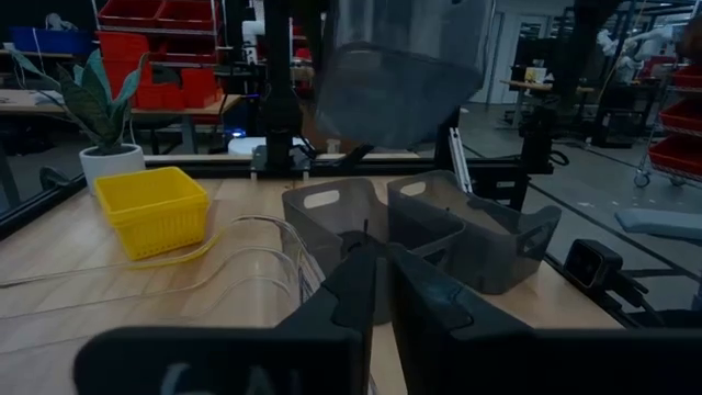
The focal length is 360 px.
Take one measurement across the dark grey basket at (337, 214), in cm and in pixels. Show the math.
True span ≈ 17.7 cm
Opposite edges: (298, 230), (454, 217)
Apparent span = √((454 − 298)² + (230 − 217)²) = 157 px
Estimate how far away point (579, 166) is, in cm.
422.5
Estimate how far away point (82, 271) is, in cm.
41.5
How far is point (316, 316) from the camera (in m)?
0.062
